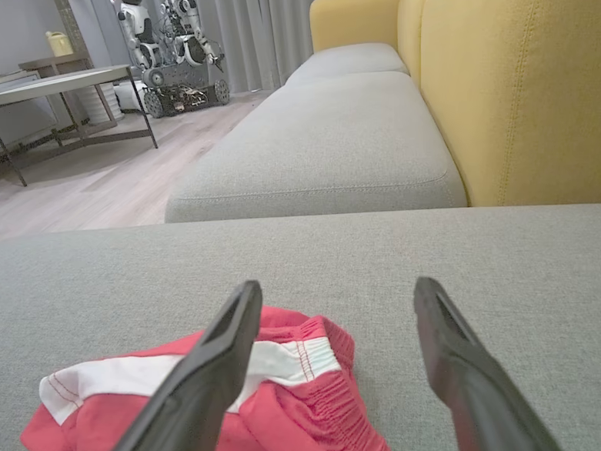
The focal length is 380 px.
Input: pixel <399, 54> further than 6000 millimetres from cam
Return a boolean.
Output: false
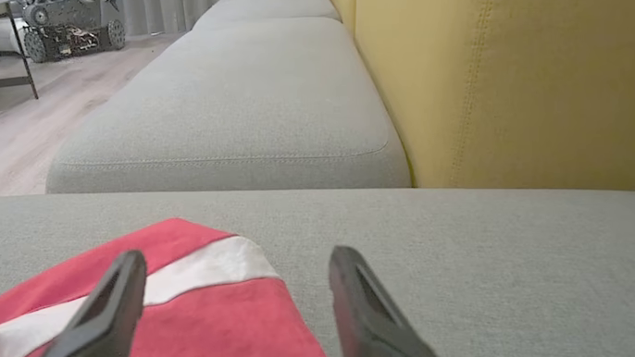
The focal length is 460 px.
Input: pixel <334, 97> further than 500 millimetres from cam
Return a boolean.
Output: true
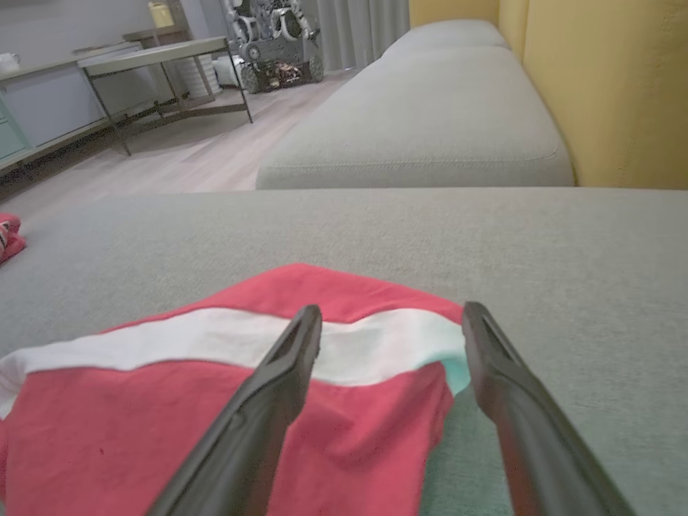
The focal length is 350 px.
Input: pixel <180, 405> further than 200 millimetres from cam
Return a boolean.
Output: false
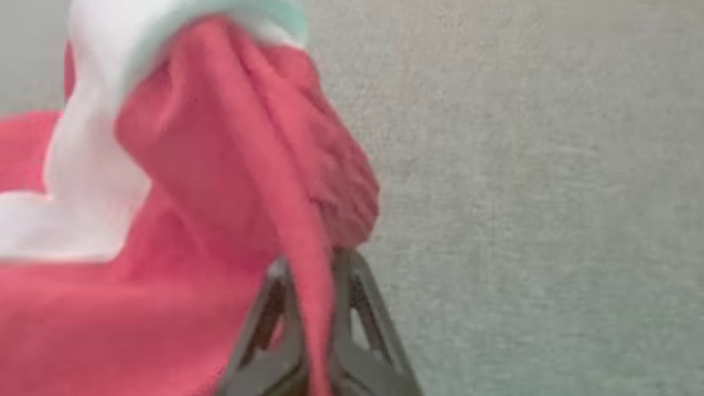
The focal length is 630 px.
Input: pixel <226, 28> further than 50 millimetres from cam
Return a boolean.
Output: true
